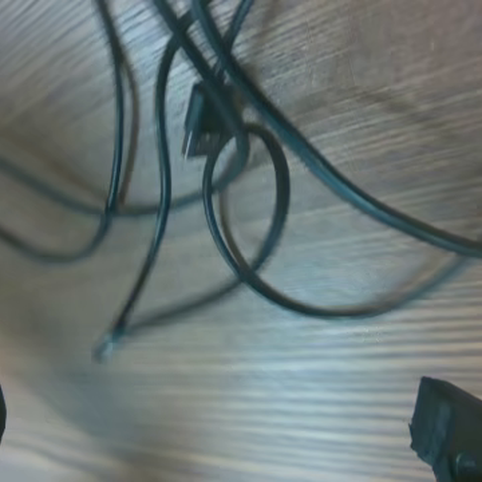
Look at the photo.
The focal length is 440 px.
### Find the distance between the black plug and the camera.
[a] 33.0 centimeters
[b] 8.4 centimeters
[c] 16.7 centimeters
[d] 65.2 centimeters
[c]

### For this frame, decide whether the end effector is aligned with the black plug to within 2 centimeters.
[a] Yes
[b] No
[b]

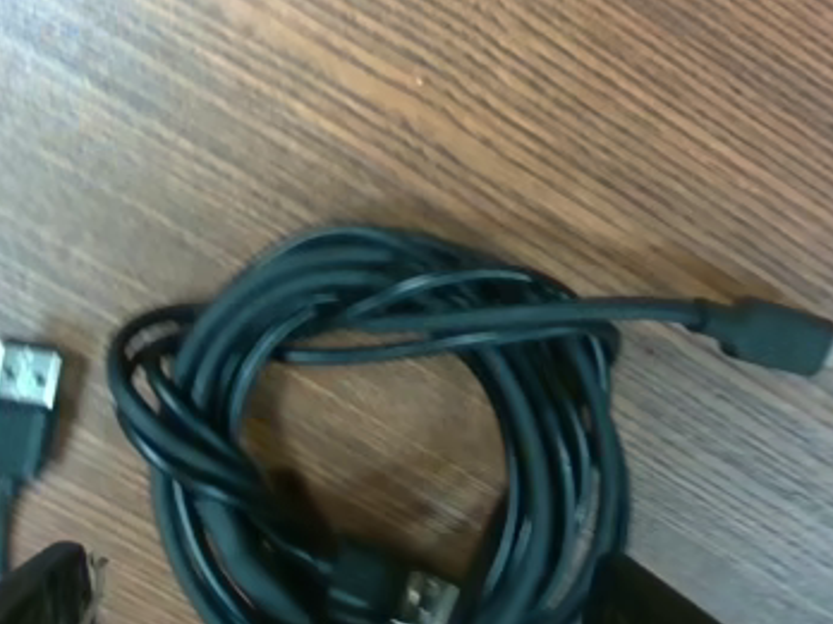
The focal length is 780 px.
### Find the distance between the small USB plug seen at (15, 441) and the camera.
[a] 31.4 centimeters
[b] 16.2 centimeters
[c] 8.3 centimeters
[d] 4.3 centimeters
[b]

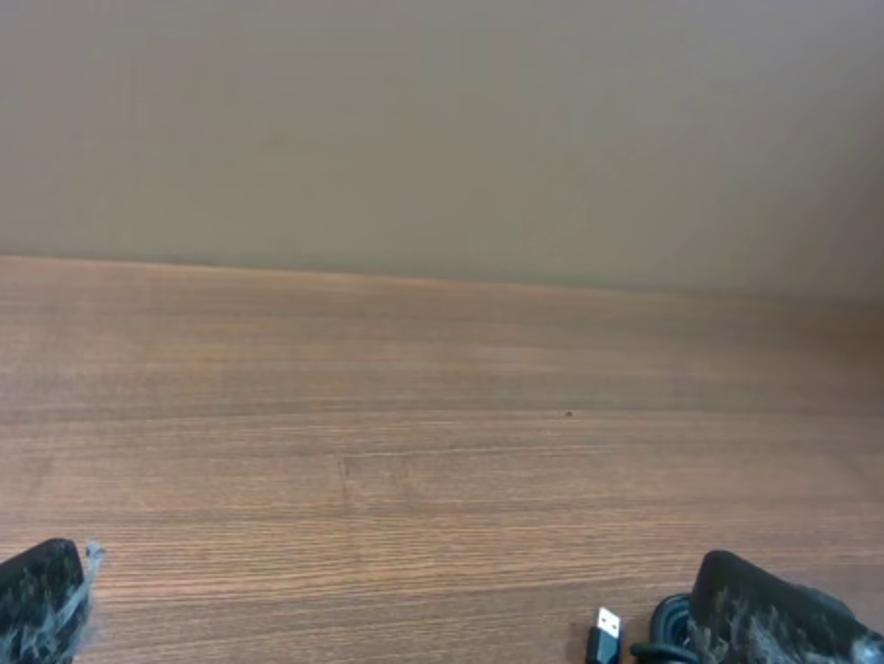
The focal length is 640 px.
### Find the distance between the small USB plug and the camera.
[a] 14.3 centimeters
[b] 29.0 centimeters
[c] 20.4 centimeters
[b]

